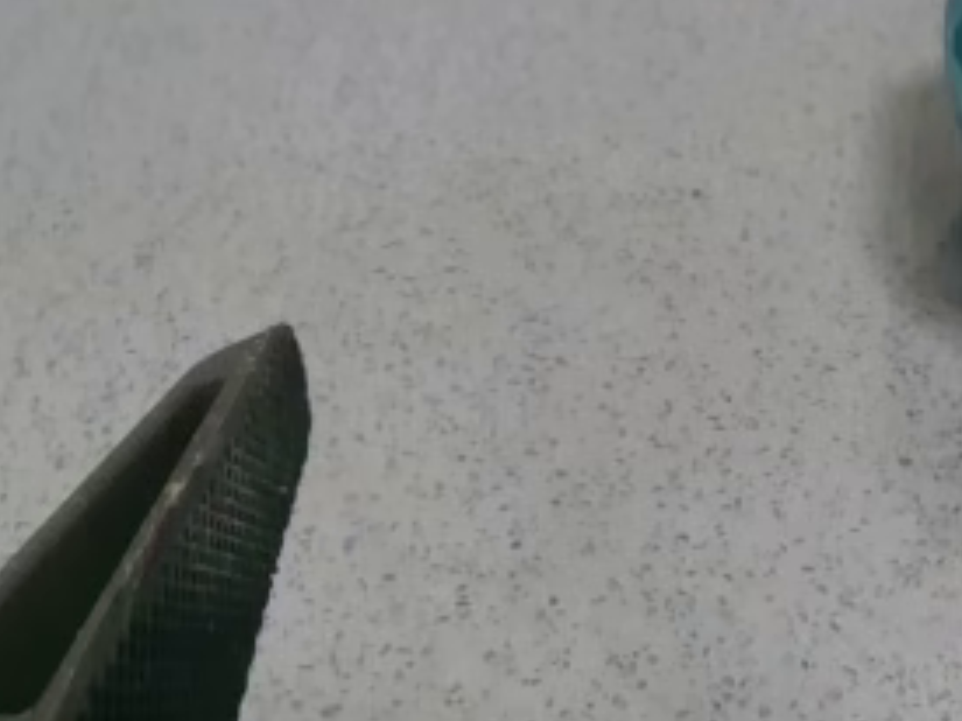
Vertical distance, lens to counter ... 10.5 inches.
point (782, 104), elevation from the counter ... 0.0 inches.
